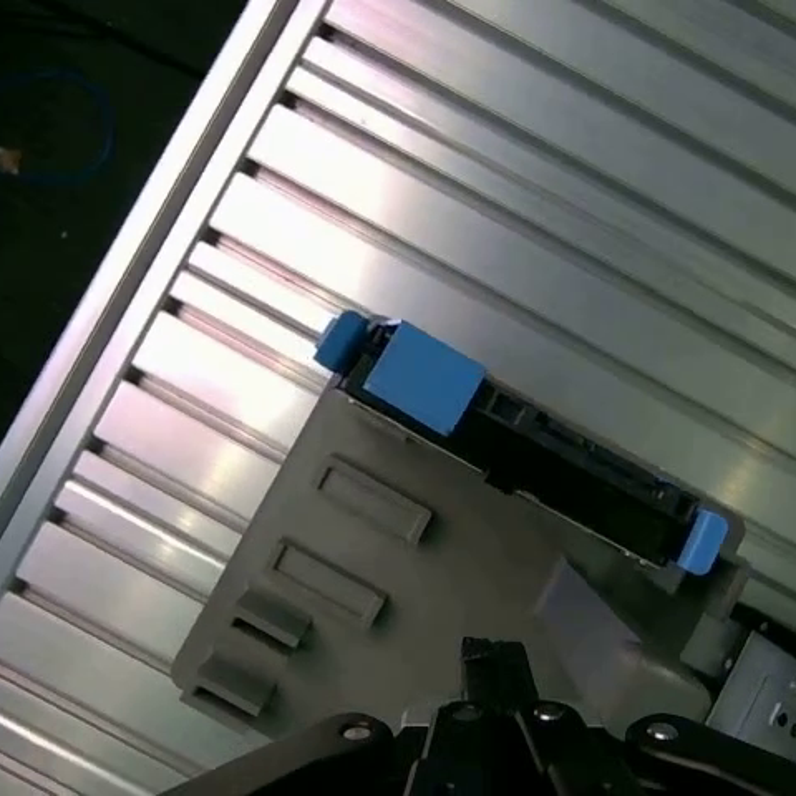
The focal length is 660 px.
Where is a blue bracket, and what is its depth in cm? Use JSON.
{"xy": [707, 538], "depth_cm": 16.7}
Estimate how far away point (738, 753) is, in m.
0.100
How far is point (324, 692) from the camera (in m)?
0.317
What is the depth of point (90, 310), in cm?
32.4
